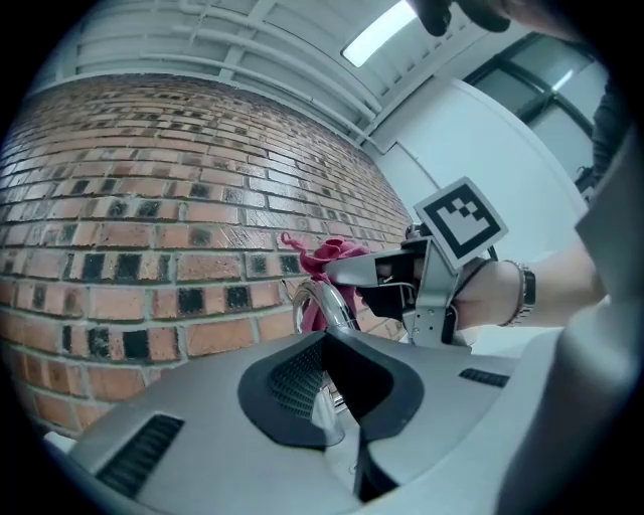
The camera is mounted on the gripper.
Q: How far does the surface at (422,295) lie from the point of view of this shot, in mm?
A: 114
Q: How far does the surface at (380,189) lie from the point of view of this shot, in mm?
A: 1118
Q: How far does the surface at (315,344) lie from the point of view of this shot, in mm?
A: 88
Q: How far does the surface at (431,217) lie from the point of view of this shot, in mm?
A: 108
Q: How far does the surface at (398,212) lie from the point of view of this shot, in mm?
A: 1120
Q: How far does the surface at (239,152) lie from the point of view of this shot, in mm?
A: 393
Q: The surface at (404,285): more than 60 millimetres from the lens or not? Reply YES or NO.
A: YES.
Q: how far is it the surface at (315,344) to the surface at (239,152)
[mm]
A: 557
